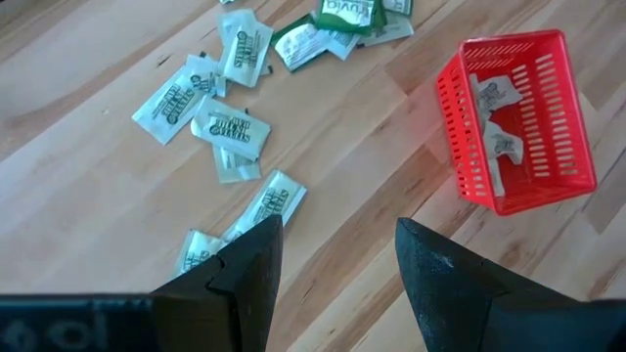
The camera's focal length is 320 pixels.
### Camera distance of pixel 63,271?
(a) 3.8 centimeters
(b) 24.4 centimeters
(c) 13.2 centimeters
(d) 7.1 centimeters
(b) 24.4 centimeters

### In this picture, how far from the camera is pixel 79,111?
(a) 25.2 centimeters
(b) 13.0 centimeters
(a) 25.2 centimeters

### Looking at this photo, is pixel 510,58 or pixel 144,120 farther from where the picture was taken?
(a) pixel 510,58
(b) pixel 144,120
(a) pixel 510,58

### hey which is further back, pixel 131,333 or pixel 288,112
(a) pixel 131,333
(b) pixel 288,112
(b) pixel 288,112

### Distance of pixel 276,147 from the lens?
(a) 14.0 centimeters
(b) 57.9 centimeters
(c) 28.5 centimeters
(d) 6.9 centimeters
(c) 28.5 centimeters

